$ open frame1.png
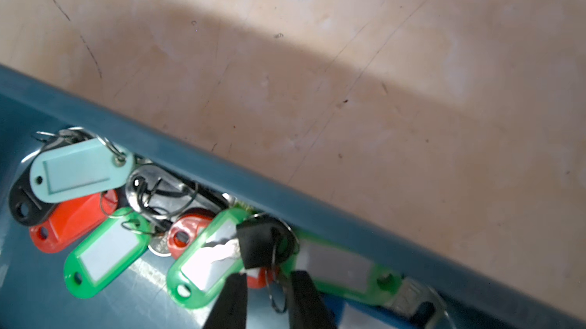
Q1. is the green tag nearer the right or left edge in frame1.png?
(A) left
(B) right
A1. (A) left

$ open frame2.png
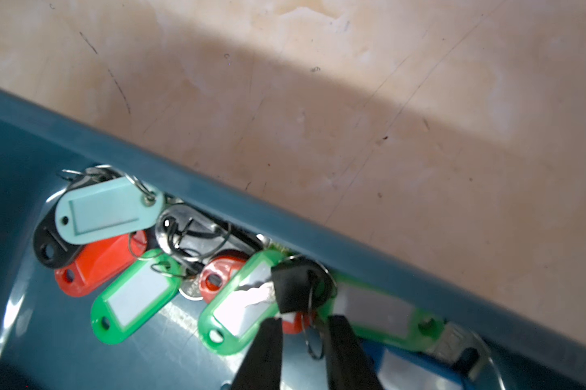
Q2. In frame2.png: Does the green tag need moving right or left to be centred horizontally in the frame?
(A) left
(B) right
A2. (B) right

